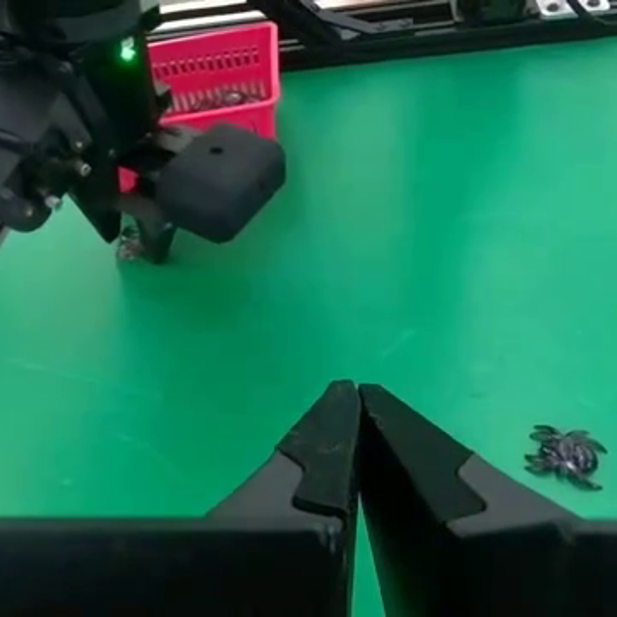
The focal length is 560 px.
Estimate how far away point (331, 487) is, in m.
0.06
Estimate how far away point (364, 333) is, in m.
0.29
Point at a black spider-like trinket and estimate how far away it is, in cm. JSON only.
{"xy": [566, 453], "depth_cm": 23.4}
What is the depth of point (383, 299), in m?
0.30
